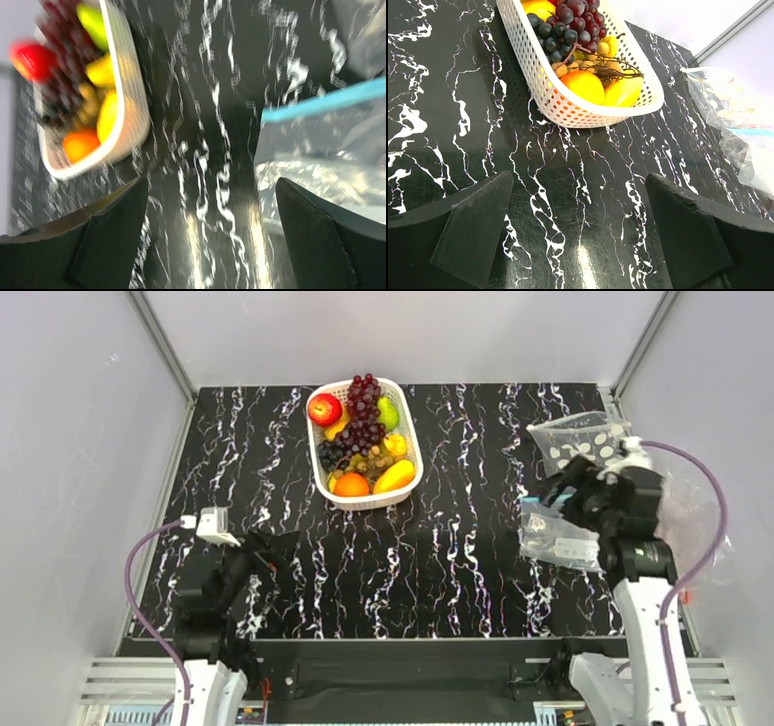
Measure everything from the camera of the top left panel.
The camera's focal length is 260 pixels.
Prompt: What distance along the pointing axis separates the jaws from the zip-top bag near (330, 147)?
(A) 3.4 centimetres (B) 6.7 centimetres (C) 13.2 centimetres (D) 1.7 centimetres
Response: (B) 6.7 centimetres

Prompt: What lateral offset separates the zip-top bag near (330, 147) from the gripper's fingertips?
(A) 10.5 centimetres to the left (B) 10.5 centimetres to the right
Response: (B) 10.5 centimetres to the right

